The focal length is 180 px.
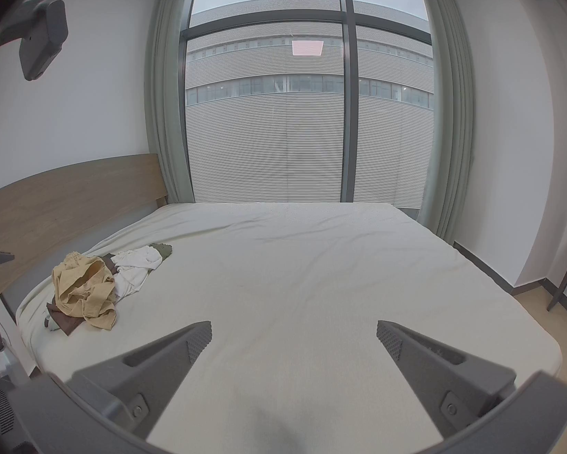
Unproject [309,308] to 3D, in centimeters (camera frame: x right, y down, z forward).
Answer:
(6.3, 19.9, 40.8)

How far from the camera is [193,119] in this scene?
1.36m

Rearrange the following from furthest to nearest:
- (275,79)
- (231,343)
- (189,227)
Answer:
(275,79) → (189,227) → (231,343)

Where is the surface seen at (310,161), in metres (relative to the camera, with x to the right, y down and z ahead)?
(0.220, -0.545, 1.435)

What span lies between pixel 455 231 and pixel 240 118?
2091mm

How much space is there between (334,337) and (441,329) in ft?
0.88

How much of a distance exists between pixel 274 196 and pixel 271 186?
0.09 metres

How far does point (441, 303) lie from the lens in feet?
1.17

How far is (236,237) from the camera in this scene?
2.627 ft

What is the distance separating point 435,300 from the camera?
37.3cm

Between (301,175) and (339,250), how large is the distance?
967 millimetres

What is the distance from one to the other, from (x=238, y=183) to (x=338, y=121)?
1.00 m

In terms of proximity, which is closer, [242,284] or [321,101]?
[242,284]

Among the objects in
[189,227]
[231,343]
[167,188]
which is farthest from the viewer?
[167,188]

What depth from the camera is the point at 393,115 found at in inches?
44.65

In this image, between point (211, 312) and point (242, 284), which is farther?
point (242, 284)

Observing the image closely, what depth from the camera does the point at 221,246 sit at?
72.7 cm

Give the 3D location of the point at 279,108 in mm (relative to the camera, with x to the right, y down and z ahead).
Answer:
(-45, -958, 1300)

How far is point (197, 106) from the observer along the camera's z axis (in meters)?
1.32

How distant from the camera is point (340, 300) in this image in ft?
1.39

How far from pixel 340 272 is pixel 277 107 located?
1367mm

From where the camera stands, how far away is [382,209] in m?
1.17

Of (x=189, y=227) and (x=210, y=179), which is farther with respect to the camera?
(x=210, y=179)
